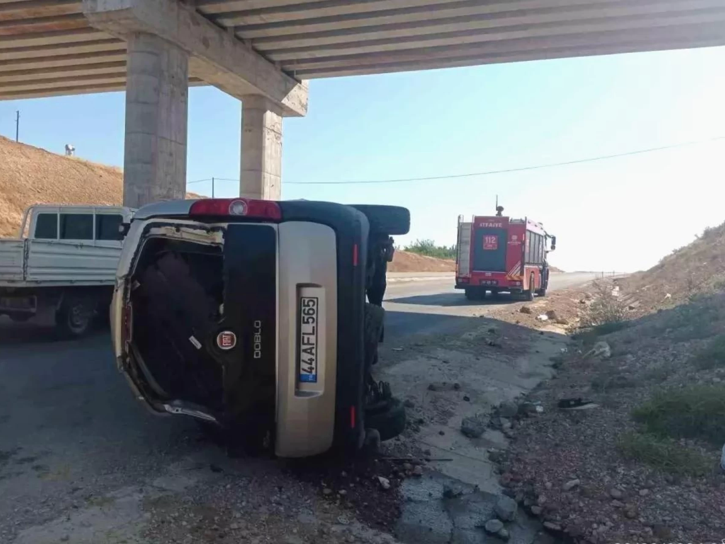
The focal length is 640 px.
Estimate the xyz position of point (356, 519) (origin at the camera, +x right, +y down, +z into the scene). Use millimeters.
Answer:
(-40, 1573, 4106)

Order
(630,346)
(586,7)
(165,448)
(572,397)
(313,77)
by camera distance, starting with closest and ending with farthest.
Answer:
(165,448) → (572,397) → (630,346) → (586,7) → (313,77)

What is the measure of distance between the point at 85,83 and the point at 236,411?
2322cm

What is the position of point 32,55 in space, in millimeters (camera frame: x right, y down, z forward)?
(-10335, -6799, 20368)

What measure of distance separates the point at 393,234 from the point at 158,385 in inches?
87.9

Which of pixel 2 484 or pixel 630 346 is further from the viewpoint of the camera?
pixel 630 346

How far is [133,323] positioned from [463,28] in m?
14.3

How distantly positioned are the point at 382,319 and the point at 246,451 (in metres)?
1.52

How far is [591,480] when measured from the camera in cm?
485

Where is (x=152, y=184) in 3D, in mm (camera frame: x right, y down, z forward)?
(-4980, -2071, 15377)

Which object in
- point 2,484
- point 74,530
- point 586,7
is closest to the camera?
point 74,530

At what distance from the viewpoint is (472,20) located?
1601 centimetres

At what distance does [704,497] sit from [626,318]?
1172cm

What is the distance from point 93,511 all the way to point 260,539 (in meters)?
1.04

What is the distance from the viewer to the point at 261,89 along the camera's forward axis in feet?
64.6

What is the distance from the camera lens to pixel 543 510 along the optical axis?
4.49 m

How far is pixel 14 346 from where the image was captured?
950 cm

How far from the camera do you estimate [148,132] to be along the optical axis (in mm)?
15285

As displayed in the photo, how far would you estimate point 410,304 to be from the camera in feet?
68.6

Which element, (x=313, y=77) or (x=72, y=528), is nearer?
(x=72, y=528)

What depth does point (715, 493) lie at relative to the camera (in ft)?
14.5

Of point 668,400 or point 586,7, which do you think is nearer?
point 668,400

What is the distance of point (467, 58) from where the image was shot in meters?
18.9
